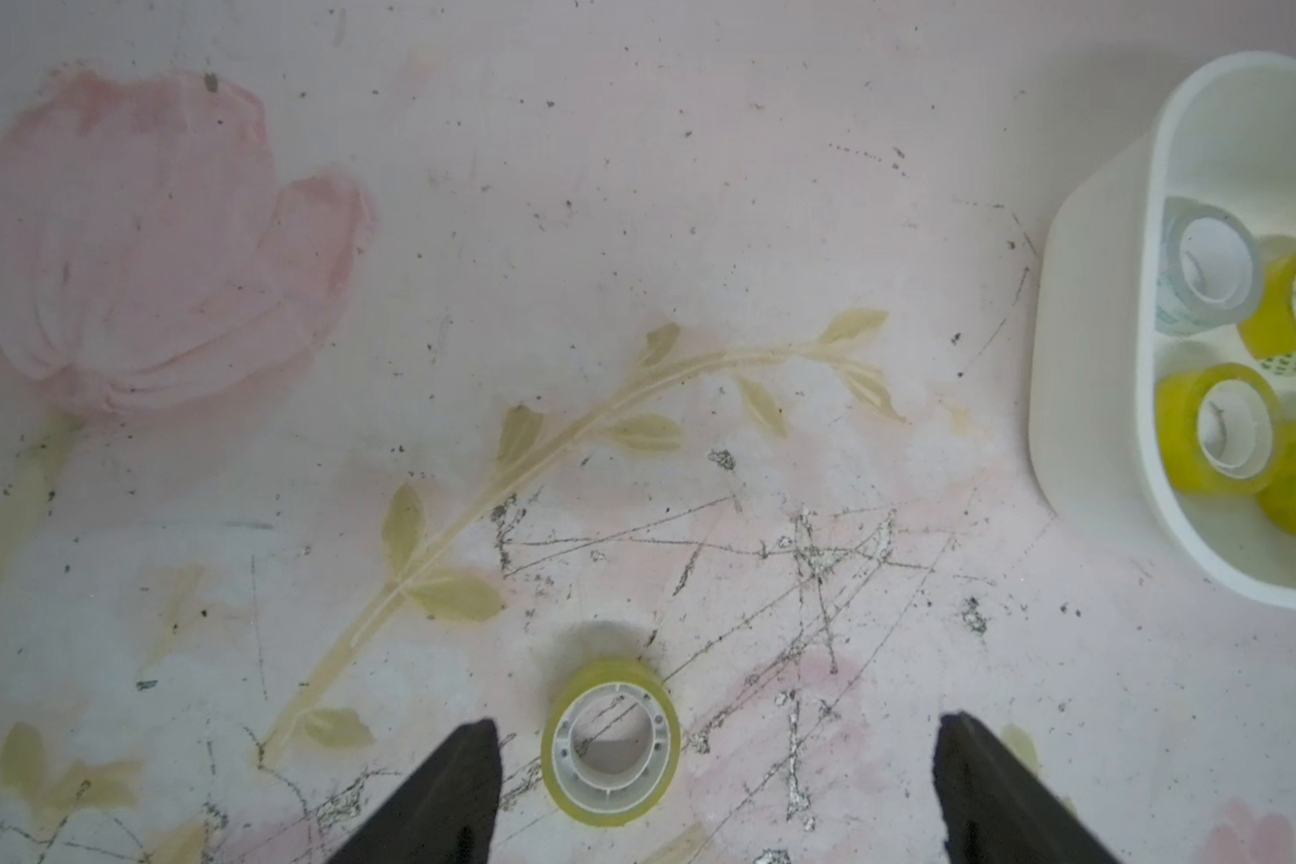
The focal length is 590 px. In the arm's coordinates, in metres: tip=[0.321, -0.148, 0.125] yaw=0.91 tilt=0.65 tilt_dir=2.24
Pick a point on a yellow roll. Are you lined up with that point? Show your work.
Yellow roll: at (1218, 408)
Spot straight below the gripper: (662, 635)
Error right in the image ≈ 0.229 m
Error up in the image ≈ 0.080 m
Image right, in the arm's axes = (cos(yaw), sin(yaw)) = (cos(0.91), sin(0.91)) = (0.614, 0.790)
Image up, in the arm's axes = (-sin(yaw), cos(yaw)) = (-0.790, 0.614)
Move = error right × image right + error up × image up = 0.229 × (0.614, 0.790) + 0.080 × (-0.790, 0.614) = (0.077, 0.230) m
Goal = tip + move = (0.321, -0.148) + (0.077, 0.230) = (0.398, 0.082) m
Length of the move = √(0.077² + 0.230²) = 0.243 m
Lined up (within 0.02 m)? 0.243 ≥ 0.02, so no
